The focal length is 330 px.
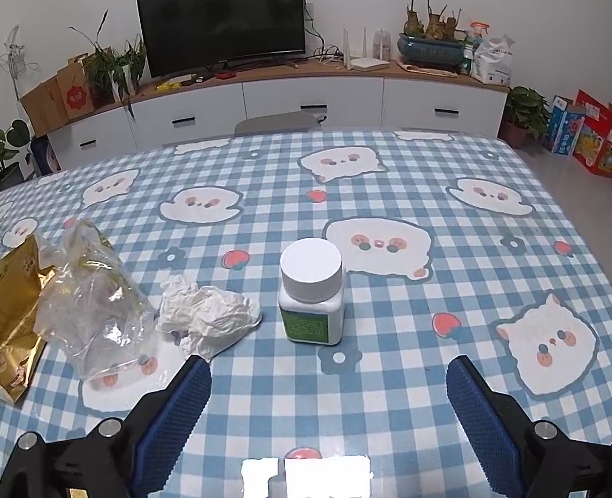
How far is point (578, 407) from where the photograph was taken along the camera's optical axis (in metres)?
0.16

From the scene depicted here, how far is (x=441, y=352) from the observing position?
0.21 m

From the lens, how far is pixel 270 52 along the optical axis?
1.25 m

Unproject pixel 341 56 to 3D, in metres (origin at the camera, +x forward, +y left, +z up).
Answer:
(1.309, -0.141, 0.875)

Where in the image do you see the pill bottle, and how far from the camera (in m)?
[311, 290], 0.188 m

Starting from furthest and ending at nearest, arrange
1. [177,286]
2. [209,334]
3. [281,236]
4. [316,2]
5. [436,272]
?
[316,2] > [281,236] > [436,272] > [177,286] > [209,334]

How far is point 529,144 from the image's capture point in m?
1.49

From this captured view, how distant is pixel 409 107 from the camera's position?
126.2 centimetres

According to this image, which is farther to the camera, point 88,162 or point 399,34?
point 88,162

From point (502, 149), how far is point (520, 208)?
16.8cm

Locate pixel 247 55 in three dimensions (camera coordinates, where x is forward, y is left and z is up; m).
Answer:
(1.260, 0.270, 0.849)

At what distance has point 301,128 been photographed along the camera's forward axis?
3.259 ft

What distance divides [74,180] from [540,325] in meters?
0.68

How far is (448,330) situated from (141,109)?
151.6cm

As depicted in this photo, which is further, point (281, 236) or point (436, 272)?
point (281, 236)

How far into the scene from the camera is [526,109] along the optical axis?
1.22 meters

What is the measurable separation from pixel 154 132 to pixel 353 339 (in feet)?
4.86

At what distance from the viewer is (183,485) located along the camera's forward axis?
158 millimetres
